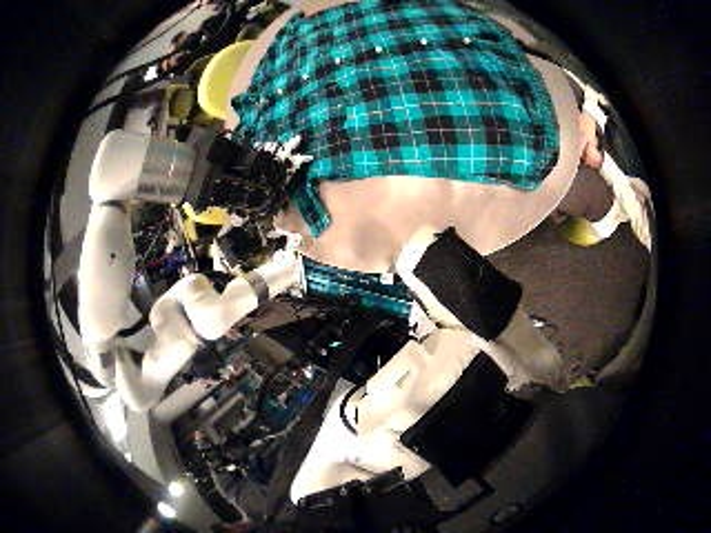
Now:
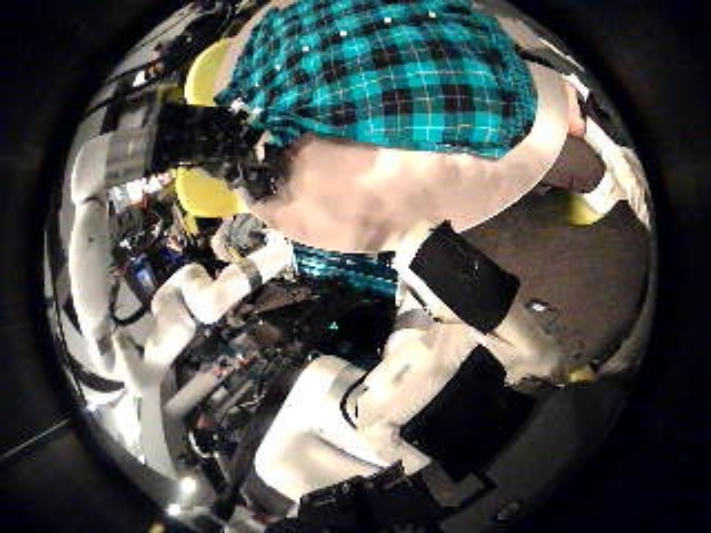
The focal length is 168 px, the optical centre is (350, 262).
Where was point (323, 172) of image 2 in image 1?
[348, 191]
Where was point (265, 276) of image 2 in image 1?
[272, 292]
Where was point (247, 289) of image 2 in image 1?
[254, 305]
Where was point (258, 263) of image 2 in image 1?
[266, 278]
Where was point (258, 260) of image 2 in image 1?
[266, 275]
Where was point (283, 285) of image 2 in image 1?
[287, 300]
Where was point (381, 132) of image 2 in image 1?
[415, 157]
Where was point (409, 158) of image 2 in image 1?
[439, 186]
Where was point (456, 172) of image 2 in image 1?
[482, 202]
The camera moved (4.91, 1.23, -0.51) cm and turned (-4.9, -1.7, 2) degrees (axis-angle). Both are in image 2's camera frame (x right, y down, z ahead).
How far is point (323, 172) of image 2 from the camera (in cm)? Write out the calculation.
Match in image 1: (348, 191)
Lens distortion: too large to triangulate
Estimated depth: about 28.1 cm
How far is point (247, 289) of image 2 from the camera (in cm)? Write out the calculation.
Match in image 1: (254, 305)
Lens distortion: too large to triangulate
Estimated depth: about 41.6 cm
